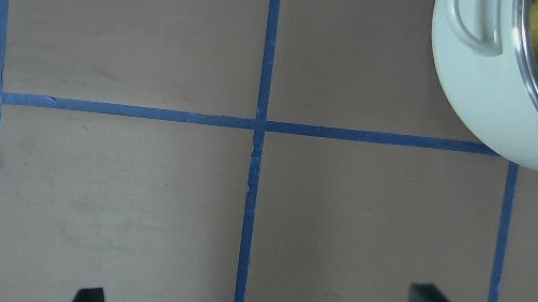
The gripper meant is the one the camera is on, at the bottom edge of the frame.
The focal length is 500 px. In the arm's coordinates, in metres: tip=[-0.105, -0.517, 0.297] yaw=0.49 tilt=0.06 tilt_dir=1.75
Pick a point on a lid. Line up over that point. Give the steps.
Lid: at (536, 77)
Where the gripper would land: (222, 166)
Gap right in the picture ≈ 0.197 m
Gap up in the picture ≈ 0.074 m
Picture right, in the arm's axes = (cos(yaw), sin(yaw)) = (cos(0.49), sin(0.49)) = (0.882, 0.471)
Picture up, in the arm's axes = (-sin(yaw), cos(yaw)) = (-0.471, 0.882)
Move = gap right × picture right + gap up × picture up = 0.197 × (0.882, 0.471) + 0.074 × (-0.471, 0.882) = (0.139, 0.158) m
Target = tip + move = (-0.105, -0.517) + (0.139, 0.158) = (0.034, -0.359) m
Distance to move = √(0.139² + 0.158²) = 0.210 m
Lined up to begin with (within 0.02 m)? 0.210 ≥ 0.02, so no
